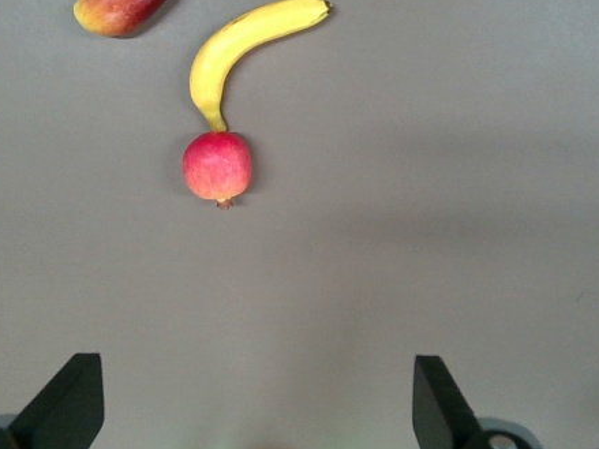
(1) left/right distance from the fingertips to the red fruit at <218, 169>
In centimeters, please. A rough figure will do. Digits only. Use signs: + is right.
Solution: -7
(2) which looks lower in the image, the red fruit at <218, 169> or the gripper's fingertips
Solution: the gripper's fingertips
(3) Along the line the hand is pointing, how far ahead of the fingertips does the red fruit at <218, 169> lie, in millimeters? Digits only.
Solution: 413
